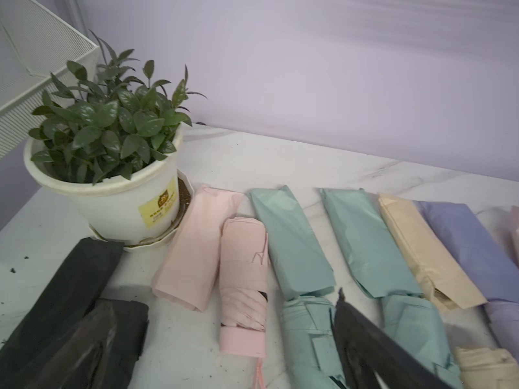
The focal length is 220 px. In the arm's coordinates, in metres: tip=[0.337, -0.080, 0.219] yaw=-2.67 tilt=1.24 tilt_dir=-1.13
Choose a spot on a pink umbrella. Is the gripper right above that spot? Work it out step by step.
Pink umbrella: at (243, 279)
Where the gripper would land: (211, 375)
Offset right in the image ≈ 0.032 m
Offset up in the image ≈ 0.081 m
Image right, in the arm's axes = (cos(yaw), sin(yaw)) = (cos(-2.67), sin(-2.67)) = (-0.891, -0.454)
Image up, in the arm's axes = (-sin(yaw), cos(yaw)) = (0.454, -0.891)
Move = offset right * image right + offset up * image up = 0.032 * (-0.891, -0.454) + 0.081 * (0.454, -0.891) = (0.008, -0.087) m
New position = tip + move = (0.337, -0.080) + (0.008, -0.087) = (0.345, -0.167) m
Length of the move = sqrt(0.008^2 + (-0.087)^2) = 0.087 m
Lined up (within 0.02 m)? 0.087 >= 0.02, so no
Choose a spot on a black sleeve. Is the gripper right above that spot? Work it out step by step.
Black sleeve: at (79, 269)
Where the gripper would land: (211, 375)
Offset right in the image ≈ -0.165 m
Offset up in the image ≈ 0.090 m
Image right, in the arm's axes = (cos(yaw), sin(yaw)) = (cos(-2.67), sin(-2.67)) = (-0.891, -0.454)
Image up, in the arm's axes = (-sin(yaw), cos(yaw)) = (0.454, -0.891)
Move = offset right * image right + offset up * image up = -0.165 * (-0.891, -0.454) + 0.090 * (0.454, -0.891) = (0.188, -0.005) m
New position = tip + move = (0.337, -0.080) + (0.188, -0.005) = (0.525, -0.085) m
Length of the move = sqrt(0.188^2 + (-0.005)^2) = 0.188 m
Lined up (within 0.02 m)? 0.188 >= 0.02, so no
